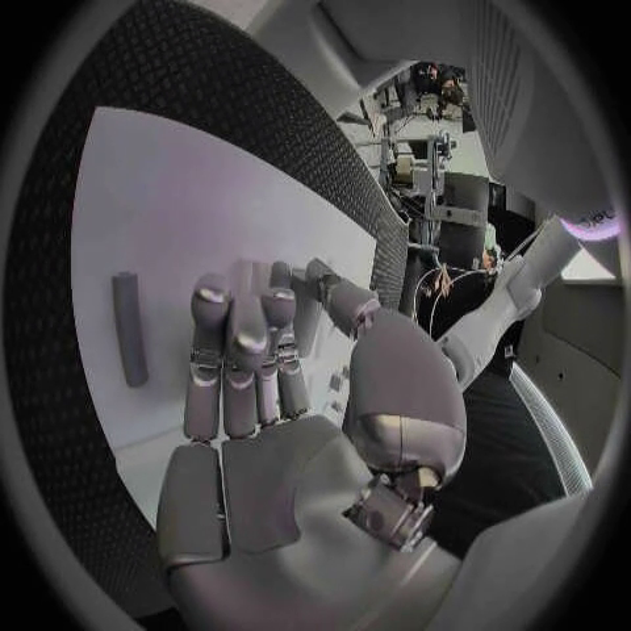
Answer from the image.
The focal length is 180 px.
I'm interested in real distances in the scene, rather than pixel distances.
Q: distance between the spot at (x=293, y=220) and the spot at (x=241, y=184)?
5.8cm.
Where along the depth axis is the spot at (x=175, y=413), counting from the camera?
10.1cm.
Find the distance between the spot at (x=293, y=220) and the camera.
15.7cm.
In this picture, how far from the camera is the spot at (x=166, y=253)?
8.3cm.
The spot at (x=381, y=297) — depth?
42.8cm.
